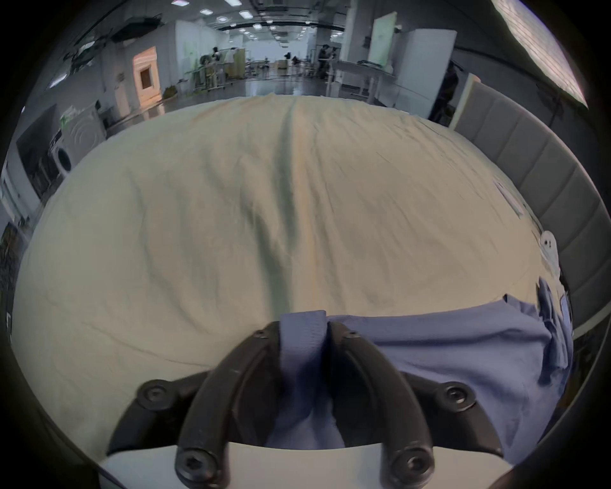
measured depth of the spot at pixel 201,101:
2495 millimeters.
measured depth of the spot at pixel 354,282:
139 millimeters.
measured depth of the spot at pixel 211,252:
140 millimeters.
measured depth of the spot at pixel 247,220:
162 millimeters.
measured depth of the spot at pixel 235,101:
450 millimeters.
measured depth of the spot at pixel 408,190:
219 millimeters.
